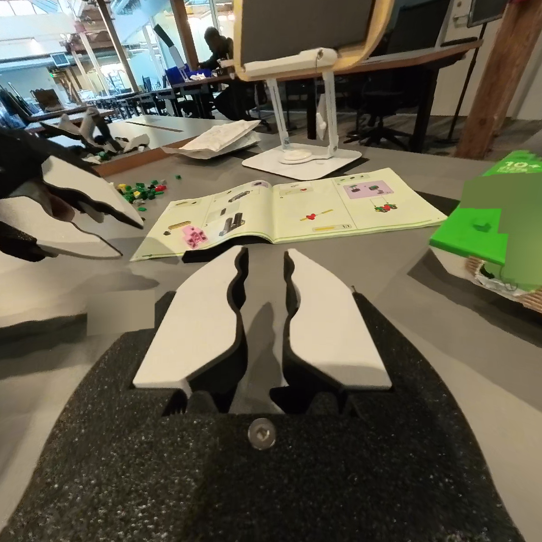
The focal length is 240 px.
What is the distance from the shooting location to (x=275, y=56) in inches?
16.09

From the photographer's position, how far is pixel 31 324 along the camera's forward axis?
24.3cm

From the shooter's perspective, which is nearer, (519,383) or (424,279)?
(519,383)

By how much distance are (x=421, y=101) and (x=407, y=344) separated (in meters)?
2.09

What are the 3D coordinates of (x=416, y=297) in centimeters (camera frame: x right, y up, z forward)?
(12.3, -2.3, 20.7)

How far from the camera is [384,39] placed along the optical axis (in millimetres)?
2172

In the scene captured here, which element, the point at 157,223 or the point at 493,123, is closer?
the point at 157,223

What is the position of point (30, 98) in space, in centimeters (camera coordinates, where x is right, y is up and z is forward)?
(-435.2, 311.1, 419.4)

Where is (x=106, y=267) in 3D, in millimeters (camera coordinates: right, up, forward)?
(-214, 4, 305)

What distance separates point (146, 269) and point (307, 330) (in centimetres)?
26.9

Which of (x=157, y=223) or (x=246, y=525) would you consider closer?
(x=246, y=525)

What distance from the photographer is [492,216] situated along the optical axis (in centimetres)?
16.9

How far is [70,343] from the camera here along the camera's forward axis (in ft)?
0.71

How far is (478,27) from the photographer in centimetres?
239.9

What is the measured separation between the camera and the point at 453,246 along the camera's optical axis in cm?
16.7

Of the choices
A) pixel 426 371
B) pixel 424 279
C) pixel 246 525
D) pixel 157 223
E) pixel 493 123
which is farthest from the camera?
pixel 493 123

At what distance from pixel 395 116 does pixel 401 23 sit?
1.53 meters

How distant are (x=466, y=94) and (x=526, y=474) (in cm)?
392.7

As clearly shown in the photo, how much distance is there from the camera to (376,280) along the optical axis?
0.23 metres

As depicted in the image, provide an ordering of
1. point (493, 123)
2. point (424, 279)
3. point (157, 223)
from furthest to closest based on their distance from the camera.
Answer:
point (493, 123) → point (157, 223) → point (424, 279)

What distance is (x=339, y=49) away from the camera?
1.087 feet

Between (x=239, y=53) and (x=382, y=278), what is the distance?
532 mm

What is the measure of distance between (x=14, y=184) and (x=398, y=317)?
1.086 feet
